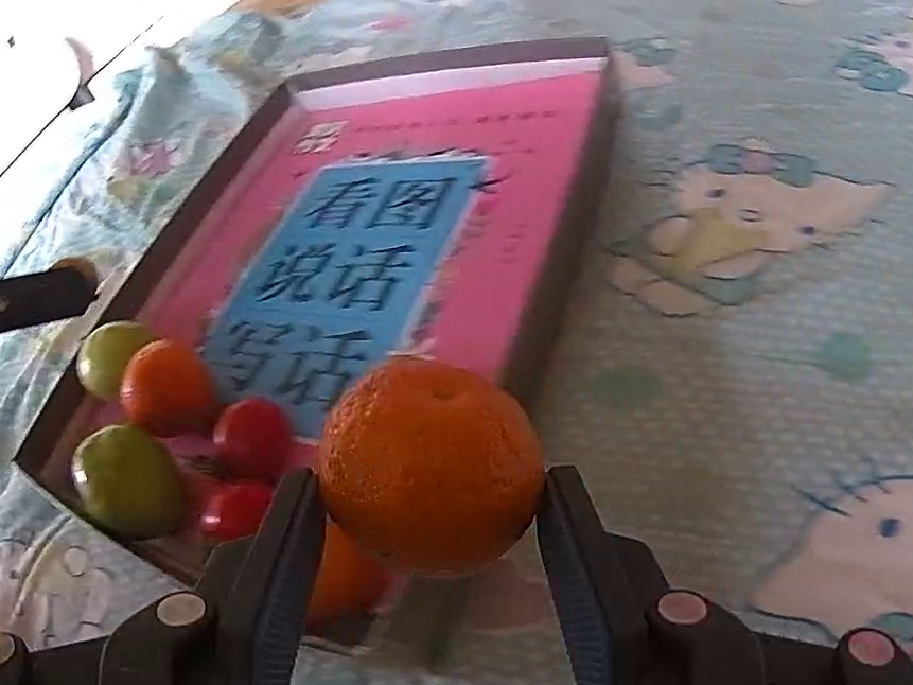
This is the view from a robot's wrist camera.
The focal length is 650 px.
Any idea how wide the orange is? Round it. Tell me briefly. I'd say 4 cm.
